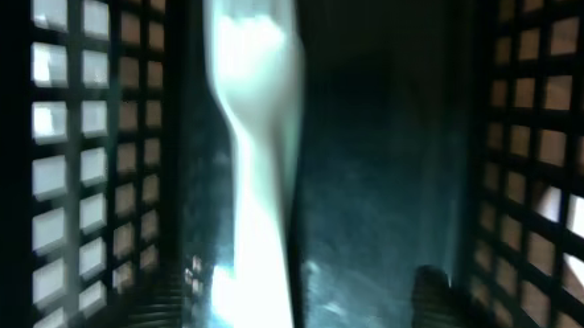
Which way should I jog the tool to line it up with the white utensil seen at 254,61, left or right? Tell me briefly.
left

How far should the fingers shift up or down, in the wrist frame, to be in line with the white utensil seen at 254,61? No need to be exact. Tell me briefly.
Should be 32 millimetres up.

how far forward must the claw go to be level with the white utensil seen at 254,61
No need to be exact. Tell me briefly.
Around 83 millimetres to go.

